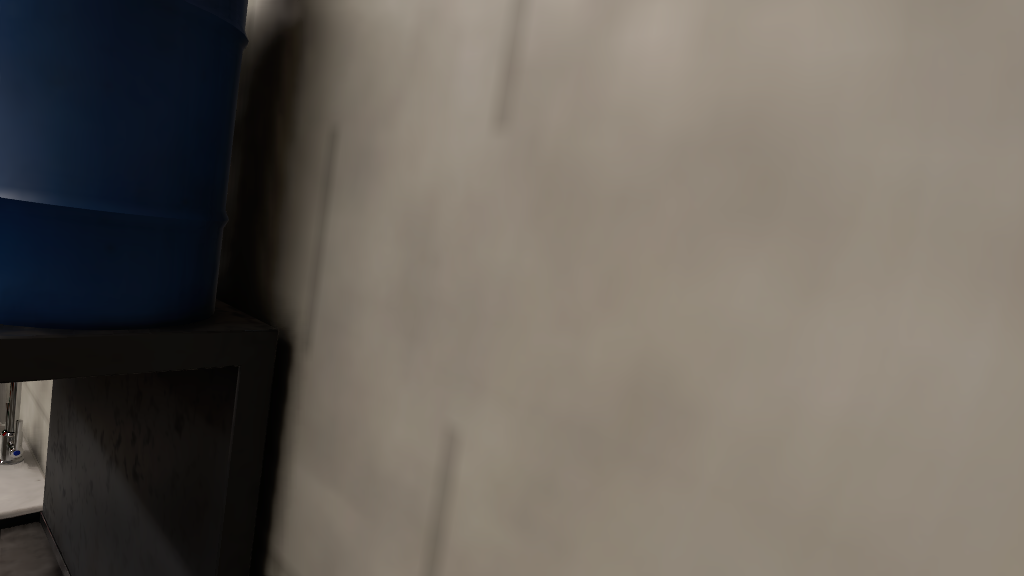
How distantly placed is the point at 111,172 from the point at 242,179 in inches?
9.91

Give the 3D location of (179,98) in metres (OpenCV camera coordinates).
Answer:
(-0.316, -0.180, 0.554)

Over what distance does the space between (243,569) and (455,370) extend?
41.2cm

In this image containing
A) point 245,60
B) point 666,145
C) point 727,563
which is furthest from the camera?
point 245,60

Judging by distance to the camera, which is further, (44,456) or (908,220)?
(44,456)

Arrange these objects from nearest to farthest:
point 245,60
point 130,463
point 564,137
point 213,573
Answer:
point 564,137 < point 213,573 < point 245,60 < point 130,463

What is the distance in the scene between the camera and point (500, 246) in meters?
0.459

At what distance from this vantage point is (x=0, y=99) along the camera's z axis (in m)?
0.488

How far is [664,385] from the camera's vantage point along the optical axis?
36.3 centimetres

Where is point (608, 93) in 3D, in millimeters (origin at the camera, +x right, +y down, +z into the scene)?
(65, -132, 396)

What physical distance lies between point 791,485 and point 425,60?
1.446ft

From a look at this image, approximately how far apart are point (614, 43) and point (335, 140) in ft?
1.130

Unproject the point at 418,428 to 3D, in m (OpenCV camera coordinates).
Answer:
(-0.083, 0.125, 0.519)

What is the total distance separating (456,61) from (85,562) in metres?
1.081

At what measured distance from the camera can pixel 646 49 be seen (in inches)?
14.88

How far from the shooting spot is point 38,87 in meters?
0.491

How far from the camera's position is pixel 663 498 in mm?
361

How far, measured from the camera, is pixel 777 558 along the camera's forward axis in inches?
12.45

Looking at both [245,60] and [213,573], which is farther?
[245,60]

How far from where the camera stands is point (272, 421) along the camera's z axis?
0.698 meters

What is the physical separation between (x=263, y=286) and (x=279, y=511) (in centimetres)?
26.9

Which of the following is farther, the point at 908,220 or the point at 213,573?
the point at 213,573

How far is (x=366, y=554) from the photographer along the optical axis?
56.5 cm
